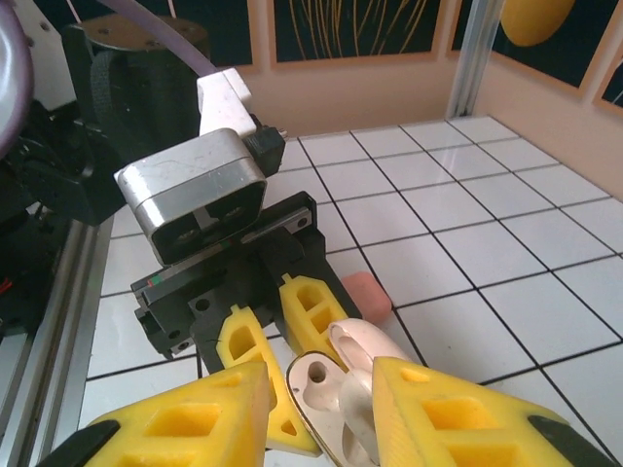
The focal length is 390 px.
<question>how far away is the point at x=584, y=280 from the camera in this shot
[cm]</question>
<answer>43.3</answer>
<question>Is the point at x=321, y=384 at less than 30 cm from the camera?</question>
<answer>Yep</answer>
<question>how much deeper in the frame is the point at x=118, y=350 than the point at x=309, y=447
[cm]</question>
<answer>22.2</answer>
